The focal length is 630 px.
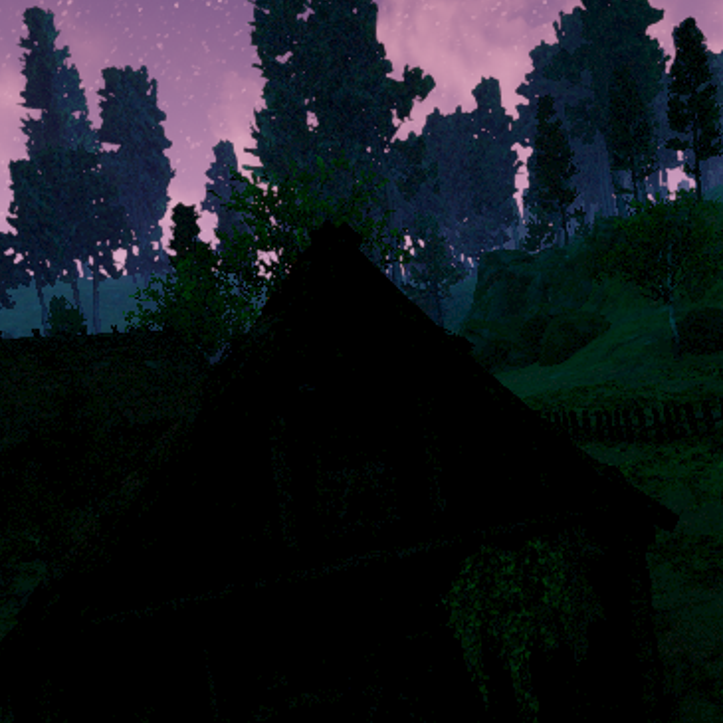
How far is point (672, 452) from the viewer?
20253 millimetres

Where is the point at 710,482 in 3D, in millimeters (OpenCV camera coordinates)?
(10710, 3693, 18044)

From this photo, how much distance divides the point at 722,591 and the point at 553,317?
1620 inches

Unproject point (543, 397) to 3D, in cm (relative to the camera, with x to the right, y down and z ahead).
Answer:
(1105, 212, 3665)

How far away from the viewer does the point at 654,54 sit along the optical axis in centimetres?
7404

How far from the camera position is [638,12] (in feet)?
245

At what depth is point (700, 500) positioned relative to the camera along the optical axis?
1775cm

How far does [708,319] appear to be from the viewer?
3664 centimetres

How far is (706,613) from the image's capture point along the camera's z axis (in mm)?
12485

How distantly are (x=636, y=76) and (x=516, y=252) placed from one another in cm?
2936

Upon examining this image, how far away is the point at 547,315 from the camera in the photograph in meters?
53.0

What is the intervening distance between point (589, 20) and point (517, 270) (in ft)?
117

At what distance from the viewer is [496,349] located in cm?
5415

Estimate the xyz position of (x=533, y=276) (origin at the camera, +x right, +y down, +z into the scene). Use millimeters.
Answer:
(18067, -8809, 63466)

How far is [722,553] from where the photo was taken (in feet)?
50.8

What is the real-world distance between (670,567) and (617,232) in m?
48.5
